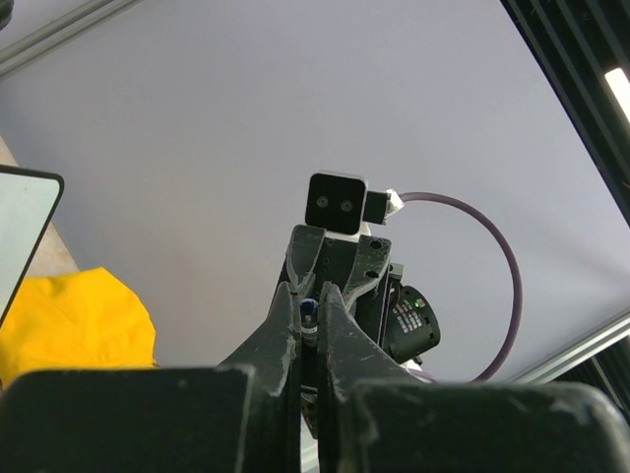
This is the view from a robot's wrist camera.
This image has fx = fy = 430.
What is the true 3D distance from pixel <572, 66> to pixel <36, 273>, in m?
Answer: My estimate is 2.503 m.
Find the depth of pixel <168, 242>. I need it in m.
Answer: Its depth is about 0.807 m.
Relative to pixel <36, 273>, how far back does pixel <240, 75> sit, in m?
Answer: by 0.192 m
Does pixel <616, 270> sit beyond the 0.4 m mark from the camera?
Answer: yes
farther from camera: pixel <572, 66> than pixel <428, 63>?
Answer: yes
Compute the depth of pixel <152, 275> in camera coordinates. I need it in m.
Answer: About 0.806 m.
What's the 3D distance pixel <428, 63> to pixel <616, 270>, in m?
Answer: They're about 0.550 m apart.
